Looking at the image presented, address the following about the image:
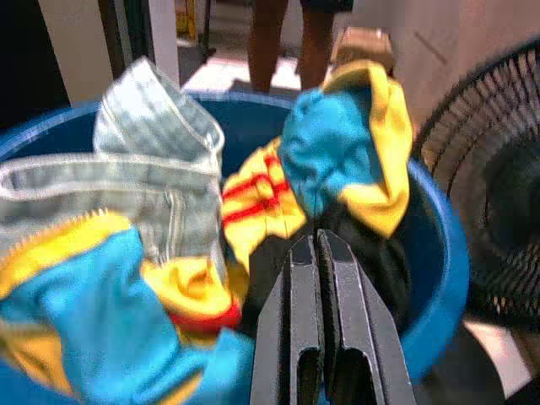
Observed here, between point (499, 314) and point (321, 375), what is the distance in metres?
0.428

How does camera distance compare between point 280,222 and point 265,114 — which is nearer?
point 280,222

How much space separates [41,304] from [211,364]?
3.38 inches

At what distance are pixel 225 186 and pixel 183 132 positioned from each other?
8.5 centimetres

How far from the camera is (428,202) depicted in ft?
0.830

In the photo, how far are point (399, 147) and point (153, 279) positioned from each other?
0.217m

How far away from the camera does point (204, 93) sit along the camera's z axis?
1.149ft

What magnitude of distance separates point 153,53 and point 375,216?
1.044 metres

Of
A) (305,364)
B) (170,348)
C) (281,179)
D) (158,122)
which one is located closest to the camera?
(305,364)

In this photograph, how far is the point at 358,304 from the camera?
0.076 m

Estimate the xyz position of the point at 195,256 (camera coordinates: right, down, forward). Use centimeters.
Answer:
(-6.0, 4.2, 27.2)

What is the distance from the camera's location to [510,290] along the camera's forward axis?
0.395m

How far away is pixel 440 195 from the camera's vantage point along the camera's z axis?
0.253 meters

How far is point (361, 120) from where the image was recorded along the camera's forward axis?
303mm

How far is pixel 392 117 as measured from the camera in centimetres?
29.3

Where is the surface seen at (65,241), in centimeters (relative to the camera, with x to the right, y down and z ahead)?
(-11.0, 2.0, 18.4)

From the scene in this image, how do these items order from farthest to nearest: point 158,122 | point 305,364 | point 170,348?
1. point 158,122
2. point 170,348
3. point 305,364

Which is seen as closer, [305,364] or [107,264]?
[305,364]

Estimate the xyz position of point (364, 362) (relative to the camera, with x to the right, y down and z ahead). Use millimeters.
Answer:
(18, 31, 67)

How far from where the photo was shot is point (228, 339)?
185mm

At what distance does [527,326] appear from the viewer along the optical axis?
0.398 metres

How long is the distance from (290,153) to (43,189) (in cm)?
19.1
